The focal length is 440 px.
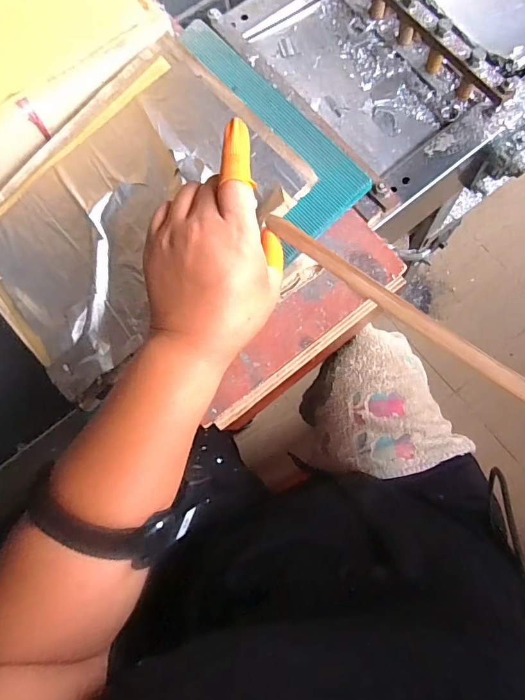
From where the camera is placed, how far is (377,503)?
38.5cm

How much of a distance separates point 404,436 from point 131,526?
0.931 feet

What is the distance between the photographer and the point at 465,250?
1.036 metres

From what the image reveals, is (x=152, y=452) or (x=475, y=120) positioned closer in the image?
(x=152, y=452)

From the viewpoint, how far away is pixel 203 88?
383 millimetres

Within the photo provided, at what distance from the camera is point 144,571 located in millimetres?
308

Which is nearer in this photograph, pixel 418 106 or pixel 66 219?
pixel 66 219

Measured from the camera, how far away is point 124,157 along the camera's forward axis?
40.0cm

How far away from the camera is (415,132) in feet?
1.465

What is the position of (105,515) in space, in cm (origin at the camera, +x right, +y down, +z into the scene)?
(-8.9, 9.6, 27.9)

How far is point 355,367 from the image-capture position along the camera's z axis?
1.650 feet

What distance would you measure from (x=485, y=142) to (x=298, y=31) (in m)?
0.255

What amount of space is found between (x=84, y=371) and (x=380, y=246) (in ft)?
0.932

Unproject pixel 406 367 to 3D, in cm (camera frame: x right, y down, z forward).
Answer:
(17.6, 2.0, 50.6)

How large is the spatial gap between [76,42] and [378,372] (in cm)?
43.0

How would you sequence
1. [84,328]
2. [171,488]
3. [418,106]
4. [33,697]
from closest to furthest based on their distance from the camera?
[33,697] → [171,488] → [84,328] → [418,106]

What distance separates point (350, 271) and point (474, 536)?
0.272 m

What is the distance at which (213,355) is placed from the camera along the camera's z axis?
288 mm

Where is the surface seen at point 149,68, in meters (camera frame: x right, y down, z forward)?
(-0.098, -0.256, 0.402)

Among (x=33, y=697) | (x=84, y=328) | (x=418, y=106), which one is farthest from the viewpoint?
(x=418, y=106)

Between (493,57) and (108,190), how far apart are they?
459mm

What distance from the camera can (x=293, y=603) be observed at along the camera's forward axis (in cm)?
33.6
